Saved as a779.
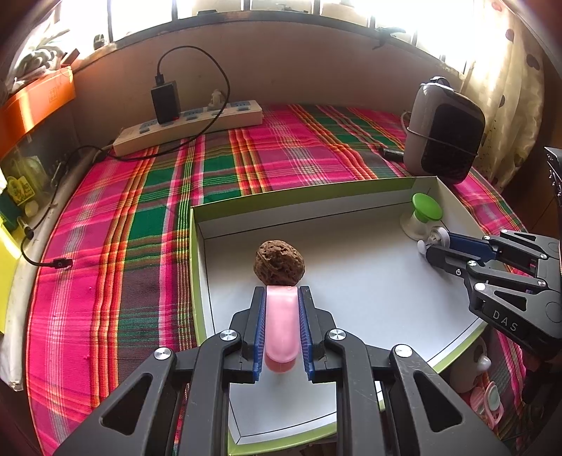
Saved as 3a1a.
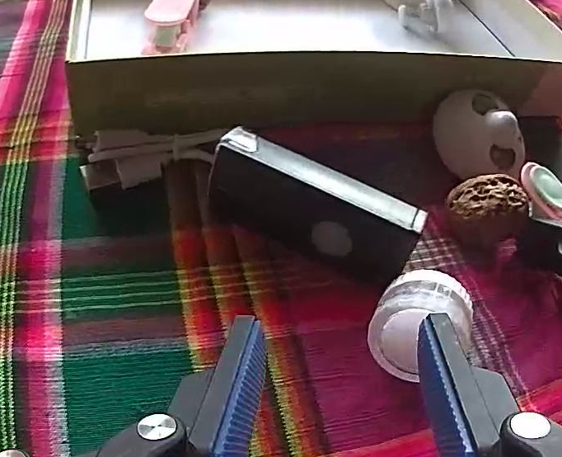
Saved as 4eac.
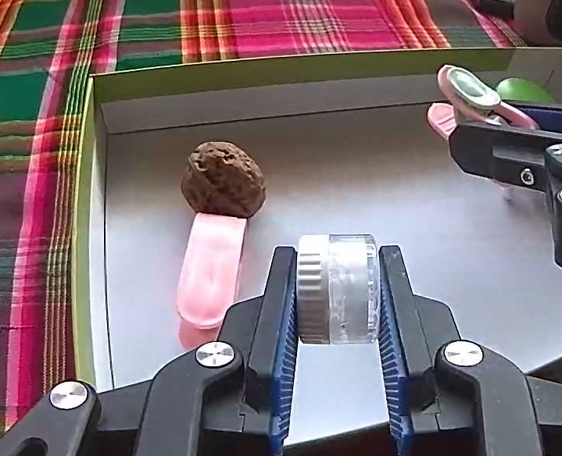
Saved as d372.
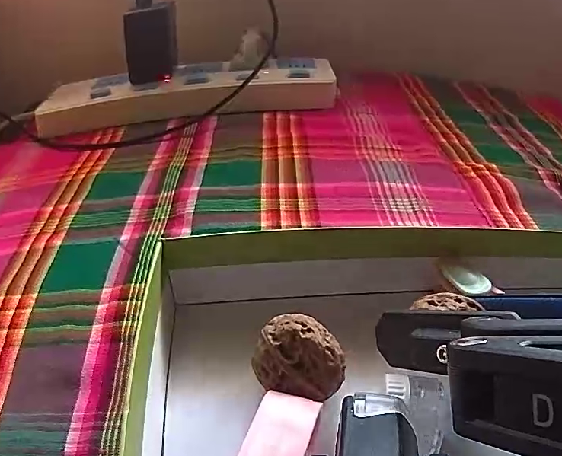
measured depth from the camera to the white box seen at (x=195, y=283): 0.192 meters
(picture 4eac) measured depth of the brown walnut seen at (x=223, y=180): 0.170 meters
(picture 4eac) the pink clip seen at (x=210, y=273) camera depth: 0.150 meters
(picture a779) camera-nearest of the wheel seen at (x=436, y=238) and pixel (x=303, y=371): pixel (x=303, y=371)
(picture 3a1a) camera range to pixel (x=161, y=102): 0.172 meters
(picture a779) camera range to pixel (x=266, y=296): 0.114 meters
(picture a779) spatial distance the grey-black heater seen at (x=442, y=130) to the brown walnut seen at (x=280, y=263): 0.248 meters
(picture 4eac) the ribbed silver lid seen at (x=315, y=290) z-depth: 0.107 meters
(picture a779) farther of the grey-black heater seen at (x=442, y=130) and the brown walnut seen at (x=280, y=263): the grey-black heater
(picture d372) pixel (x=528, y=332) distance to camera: 0.083 meters
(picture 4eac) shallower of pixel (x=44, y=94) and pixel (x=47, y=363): pixel (x=47, y=363)
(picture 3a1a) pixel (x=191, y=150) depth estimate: 0.177 meters
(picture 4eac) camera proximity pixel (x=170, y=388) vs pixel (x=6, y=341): pixel (x=170, y=388)
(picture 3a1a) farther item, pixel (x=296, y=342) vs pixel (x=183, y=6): pixel (x=183, y=6)
